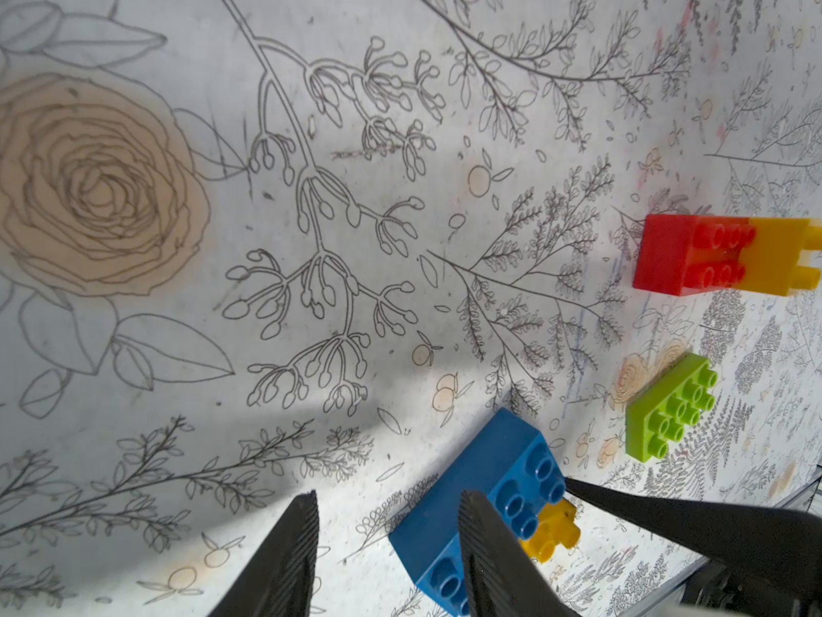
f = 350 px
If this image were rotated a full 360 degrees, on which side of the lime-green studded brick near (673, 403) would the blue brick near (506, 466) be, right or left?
left
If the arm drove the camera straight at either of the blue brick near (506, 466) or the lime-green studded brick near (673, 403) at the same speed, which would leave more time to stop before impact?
the lime-green studded brick
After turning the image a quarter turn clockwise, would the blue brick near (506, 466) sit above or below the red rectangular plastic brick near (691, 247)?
above
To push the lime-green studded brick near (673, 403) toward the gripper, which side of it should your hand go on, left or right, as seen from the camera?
right
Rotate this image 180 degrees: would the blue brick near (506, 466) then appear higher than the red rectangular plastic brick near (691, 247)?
yes
